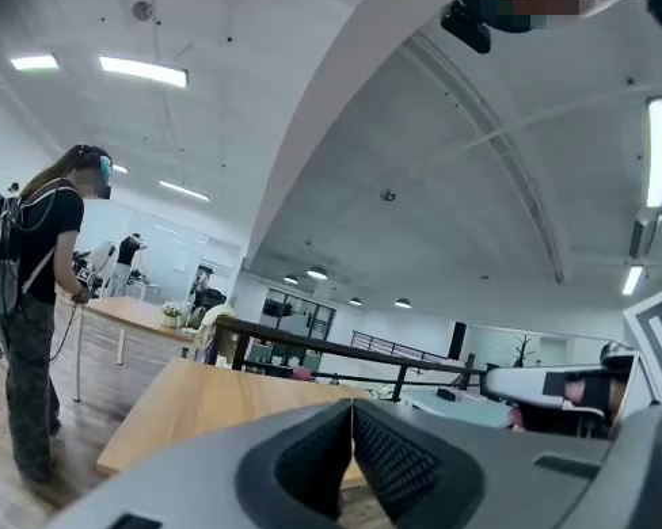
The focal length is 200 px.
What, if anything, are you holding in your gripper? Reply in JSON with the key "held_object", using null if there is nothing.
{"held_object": null}
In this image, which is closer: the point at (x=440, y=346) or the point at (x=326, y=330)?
The point at (x=440, y=346)
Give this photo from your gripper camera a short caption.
Person with headphones in a bright workspace
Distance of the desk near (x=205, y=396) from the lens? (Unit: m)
Around 0.60 m
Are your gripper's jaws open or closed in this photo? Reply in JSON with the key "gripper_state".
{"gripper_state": "closed"}
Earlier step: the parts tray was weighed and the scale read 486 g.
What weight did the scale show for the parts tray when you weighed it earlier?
The scale showed 486 g for the parts tray.
